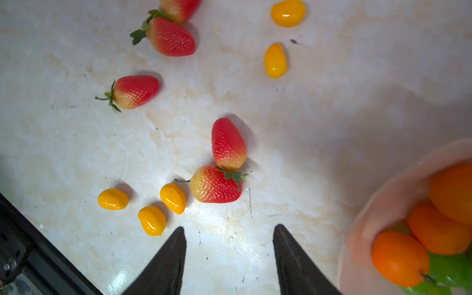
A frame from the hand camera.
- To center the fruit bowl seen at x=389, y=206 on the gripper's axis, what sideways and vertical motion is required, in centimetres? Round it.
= 15 right, then 3 down
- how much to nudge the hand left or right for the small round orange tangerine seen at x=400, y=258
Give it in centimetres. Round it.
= 15 right
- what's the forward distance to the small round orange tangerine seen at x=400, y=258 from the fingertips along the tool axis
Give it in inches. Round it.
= 1
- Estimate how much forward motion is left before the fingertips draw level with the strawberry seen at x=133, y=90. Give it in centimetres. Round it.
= 15
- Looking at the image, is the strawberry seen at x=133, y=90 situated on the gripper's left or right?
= left
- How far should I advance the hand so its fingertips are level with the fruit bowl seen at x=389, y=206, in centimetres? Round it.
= 6
